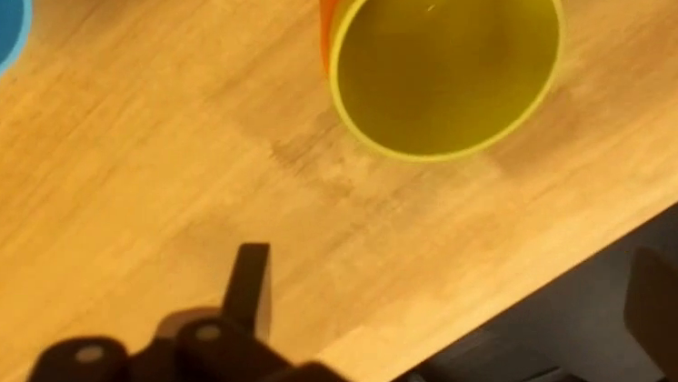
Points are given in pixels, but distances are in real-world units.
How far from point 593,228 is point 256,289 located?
1.149 feet

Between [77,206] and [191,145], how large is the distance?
7.4 centimetres

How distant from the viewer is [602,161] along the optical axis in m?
0.40

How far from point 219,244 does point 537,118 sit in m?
0.20

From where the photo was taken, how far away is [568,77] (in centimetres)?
35.4

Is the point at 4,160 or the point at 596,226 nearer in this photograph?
the point at 4,160

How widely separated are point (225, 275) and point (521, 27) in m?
0.25

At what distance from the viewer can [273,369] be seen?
10.2cm

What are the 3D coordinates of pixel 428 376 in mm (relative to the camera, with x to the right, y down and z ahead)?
(237, 494, 1786)

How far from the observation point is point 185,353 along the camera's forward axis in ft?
0.36

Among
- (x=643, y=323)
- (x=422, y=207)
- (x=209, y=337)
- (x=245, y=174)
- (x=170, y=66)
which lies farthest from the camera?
(x=422, y=207)

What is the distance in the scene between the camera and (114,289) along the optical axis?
1.326ft

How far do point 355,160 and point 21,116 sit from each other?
171 mm

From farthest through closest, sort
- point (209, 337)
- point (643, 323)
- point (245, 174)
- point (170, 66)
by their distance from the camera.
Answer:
1. point (245, 174)
2. point (170, 66)
3. point (643, 323)
4. point (209, 337)

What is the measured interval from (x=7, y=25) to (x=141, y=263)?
197 millimetres

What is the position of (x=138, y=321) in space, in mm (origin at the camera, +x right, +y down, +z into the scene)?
(-129, 84, 427)

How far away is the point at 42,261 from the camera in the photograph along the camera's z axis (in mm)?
381

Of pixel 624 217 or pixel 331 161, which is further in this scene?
pixel 624 217

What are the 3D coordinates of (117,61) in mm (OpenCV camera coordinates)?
(-104, -61, 309)

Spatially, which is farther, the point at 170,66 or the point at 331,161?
the point at 331,161

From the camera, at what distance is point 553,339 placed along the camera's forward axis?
3.271ft

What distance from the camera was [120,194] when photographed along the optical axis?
359 mm

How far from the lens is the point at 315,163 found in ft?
1.20
